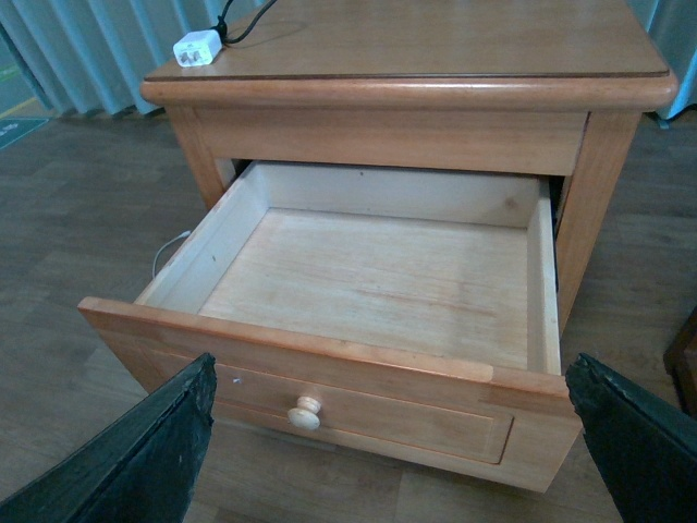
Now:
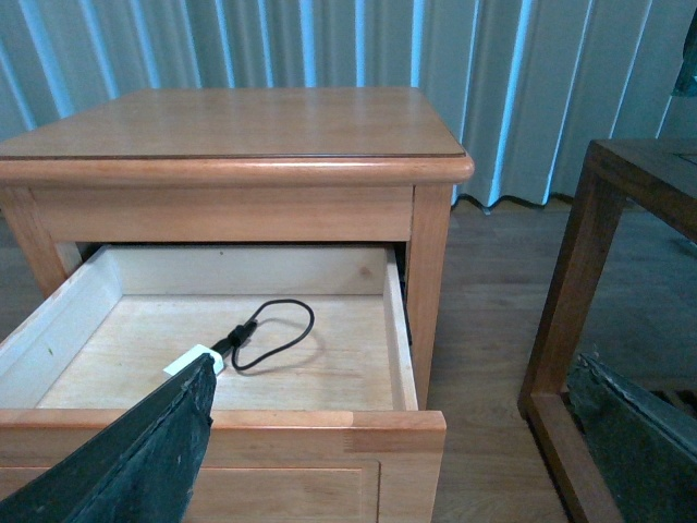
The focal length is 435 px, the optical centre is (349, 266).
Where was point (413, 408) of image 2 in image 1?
[555, 366]
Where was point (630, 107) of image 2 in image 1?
out of view
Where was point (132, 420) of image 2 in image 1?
on the gripper
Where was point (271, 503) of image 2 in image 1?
[401, 427]
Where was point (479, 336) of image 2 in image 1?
[629, 274]
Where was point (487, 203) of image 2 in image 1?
[667, 114]
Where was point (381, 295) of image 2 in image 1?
[525, 230]
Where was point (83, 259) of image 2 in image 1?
[237, 174]
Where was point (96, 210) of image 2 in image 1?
[249, 130]
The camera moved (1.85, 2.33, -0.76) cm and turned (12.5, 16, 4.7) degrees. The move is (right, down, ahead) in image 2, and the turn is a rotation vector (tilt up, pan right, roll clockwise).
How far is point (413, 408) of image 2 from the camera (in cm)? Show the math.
Match in image 1: (555, 366)
Lens distortion: small
Corrected for the turn = (555, 366) rotated by (-12.5, -16, -4.7) degrees = (440, 446)
Shift in y = 446 - 408 = 38 px
Pixels from centre = 446 - 266 = 180 px
Depth = (focal length · move down - pixels from centre · move ahead) / shift = (435 · 2.33 - 180 · (-0.76)) / 38 = (1013.55 - (-136.8)) / 38 = 1150.35 / 38 = 30.3 cm
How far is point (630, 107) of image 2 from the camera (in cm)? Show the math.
Match in image 1: out of view, so can't triangulate
Depth by eye ≈ 130.6 cm
